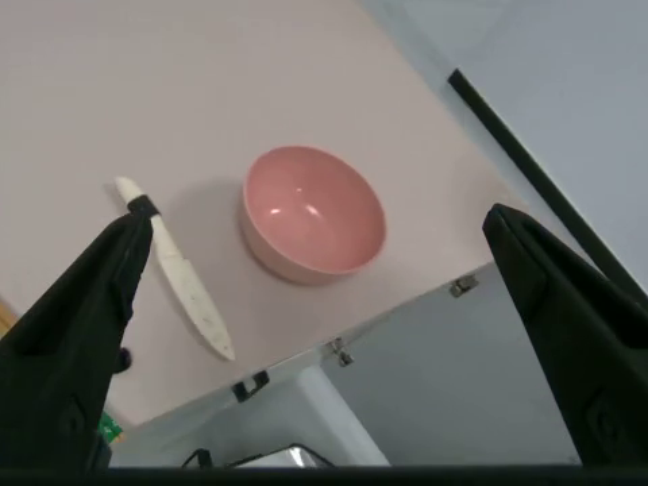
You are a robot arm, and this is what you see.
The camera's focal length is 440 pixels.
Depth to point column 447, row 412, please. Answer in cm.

90.9 cm.

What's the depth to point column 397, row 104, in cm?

72.1 cm.

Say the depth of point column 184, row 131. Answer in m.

0.501 m.

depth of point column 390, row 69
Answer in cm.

77.5 cm.

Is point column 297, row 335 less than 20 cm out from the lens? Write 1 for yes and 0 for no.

0

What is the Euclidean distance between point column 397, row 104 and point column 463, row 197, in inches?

7.4 in.

